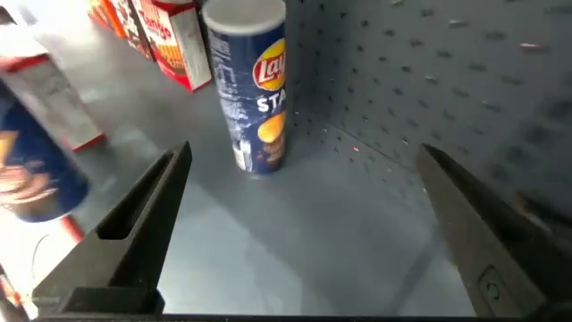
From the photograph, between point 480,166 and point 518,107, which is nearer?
point 518,107

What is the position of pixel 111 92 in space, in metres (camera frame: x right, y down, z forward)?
(-0.298, -0.117, 0.498)

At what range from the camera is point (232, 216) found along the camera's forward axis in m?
0.36

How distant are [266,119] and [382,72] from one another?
0.406ft

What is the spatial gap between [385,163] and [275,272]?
0.18 metres

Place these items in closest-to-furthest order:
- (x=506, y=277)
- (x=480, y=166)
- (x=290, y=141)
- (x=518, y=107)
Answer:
(x=506, y=277) → (x=518, y=107) → (x=480, y=166) → (x=290, y=141)

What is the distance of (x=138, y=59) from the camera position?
1.805 feet

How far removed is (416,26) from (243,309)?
30.4 cm

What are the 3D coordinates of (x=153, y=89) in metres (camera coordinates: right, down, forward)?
(-0.226, -0.122, 0.498)

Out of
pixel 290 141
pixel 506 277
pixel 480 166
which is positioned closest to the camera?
pixel 506 277

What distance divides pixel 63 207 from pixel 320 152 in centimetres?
30.0

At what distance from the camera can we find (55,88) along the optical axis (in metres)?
0.35

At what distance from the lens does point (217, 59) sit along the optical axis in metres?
0.26

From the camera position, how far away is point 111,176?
39.5 cm

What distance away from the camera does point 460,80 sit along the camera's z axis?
0.23 metres

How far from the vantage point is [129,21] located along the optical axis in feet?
1.67

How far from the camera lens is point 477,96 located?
0.740 ft

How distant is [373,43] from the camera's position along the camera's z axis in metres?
0.26

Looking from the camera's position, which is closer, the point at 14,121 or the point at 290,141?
the point at 14,121

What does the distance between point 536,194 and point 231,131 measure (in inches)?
11.50

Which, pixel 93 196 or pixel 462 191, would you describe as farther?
pixel 93 196

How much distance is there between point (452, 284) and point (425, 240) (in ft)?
0.17

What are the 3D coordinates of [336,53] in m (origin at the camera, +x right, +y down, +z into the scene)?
(0.053, -0.111, 0.300)
